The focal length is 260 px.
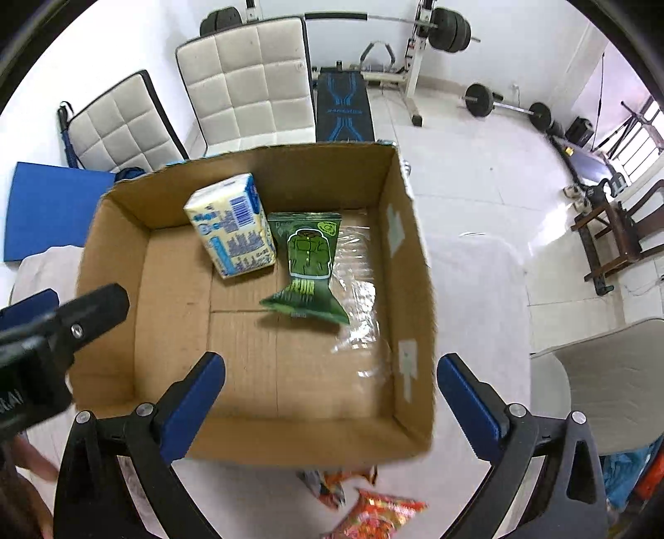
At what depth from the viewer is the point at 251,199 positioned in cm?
20.2

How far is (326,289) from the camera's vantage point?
21.1 cm

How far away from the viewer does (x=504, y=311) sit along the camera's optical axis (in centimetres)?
26.0

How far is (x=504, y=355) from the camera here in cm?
24.6

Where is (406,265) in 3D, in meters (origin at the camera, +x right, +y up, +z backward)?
(0.060, 0.014, -0.196)

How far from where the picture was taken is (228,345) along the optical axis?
0.24 m

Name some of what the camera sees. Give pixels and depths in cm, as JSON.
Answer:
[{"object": "green packet", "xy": [307, 265], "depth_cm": 21.5}, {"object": "brown cardboard box", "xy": [411, 315], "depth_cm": 18.8}, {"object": "yellow tissue pack", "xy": [233, 226], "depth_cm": 20.5}]

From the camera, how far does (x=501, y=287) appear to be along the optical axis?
0.27m

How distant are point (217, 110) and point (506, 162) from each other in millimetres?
1674

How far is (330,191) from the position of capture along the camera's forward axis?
249 mm

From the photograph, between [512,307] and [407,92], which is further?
[407,92]

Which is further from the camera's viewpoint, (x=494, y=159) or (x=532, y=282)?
(x=494, y=159)

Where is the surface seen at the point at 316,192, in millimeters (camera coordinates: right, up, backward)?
(-15, 93, -250)

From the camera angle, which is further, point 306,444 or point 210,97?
point 210,97

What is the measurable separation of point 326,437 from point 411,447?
7.0 cm

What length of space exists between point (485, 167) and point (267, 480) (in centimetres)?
170.1

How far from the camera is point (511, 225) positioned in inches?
43.38

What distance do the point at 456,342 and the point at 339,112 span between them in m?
1.27
